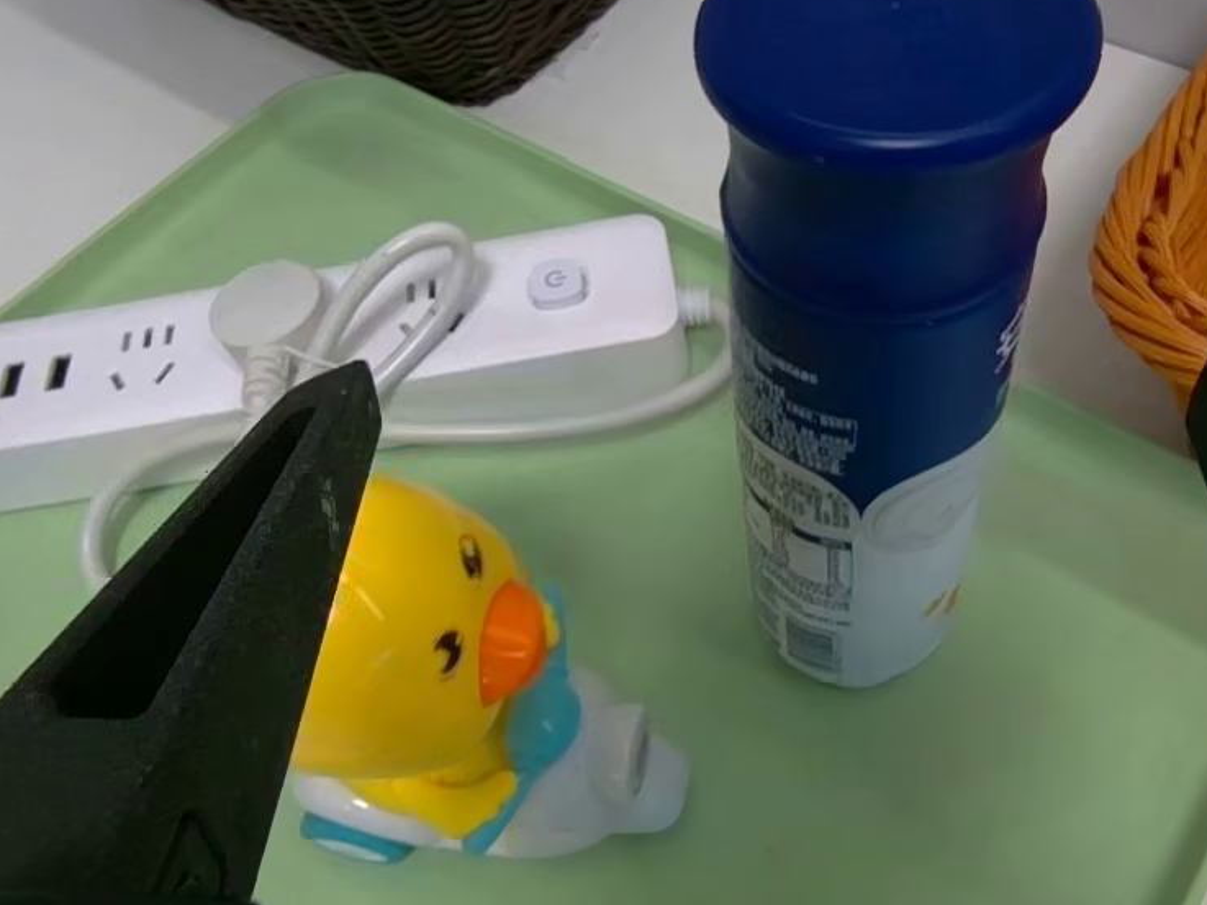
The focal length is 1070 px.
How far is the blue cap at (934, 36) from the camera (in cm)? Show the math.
Actual size ≈ 4.8 cm
Endpoints: (695, 36), (1101, 36)
Size in pixels = 1101 - 695 = 406 px
Depth = focal length × actual size / size in pixels = 1070 × 4.8 / 406 = 12.7 cm
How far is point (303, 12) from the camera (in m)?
0.392
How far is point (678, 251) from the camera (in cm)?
34.6
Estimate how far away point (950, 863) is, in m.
0.239
